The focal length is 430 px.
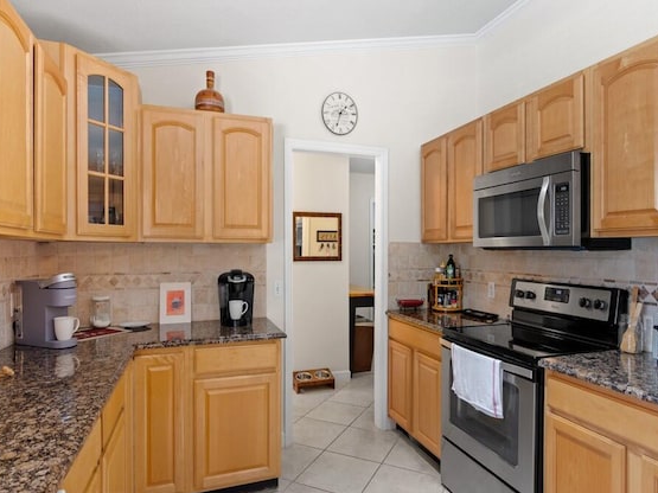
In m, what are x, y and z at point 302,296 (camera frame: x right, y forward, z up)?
(-0.26, 4.37, -0.51)

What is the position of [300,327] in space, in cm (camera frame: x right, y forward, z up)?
(-28, 436, -82)

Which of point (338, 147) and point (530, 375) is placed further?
point (338, 147)

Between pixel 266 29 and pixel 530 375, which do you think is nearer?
pixel 530 375

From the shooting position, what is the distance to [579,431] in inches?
63.2

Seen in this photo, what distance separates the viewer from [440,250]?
339 centimetres

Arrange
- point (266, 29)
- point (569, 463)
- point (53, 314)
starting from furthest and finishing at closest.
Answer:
point (266, 29) > point (53, 314) > point (569, 463)

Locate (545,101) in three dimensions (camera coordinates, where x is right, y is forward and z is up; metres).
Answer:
(1.07, 2.11, 0.72)

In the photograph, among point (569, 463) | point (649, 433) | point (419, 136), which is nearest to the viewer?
point (649, 433)

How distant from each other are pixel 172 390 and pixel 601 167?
2289mm

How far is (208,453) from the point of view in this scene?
7.60 ft

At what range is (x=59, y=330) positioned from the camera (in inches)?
82.4

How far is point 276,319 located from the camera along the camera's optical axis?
301cm

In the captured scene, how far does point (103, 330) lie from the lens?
253cm

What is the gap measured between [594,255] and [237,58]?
8.26 ft

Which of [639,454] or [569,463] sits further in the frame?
[569,463]

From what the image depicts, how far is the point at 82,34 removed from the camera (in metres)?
2.65

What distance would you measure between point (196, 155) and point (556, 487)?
2.42m

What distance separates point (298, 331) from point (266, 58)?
2.56 m

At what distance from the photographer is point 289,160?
9.95ft

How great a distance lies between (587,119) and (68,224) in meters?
2.49

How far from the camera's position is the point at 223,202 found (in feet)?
8.53

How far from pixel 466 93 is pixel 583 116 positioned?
1.57m
